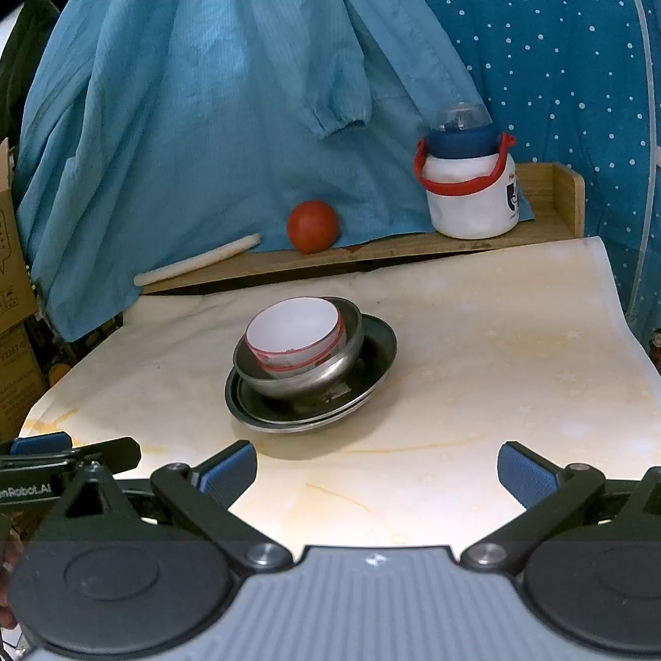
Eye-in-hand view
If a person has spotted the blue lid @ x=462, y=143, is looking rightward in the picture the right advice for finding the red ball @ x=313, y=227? No.
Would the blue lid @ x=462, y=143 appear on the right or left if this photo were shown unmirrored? Right.
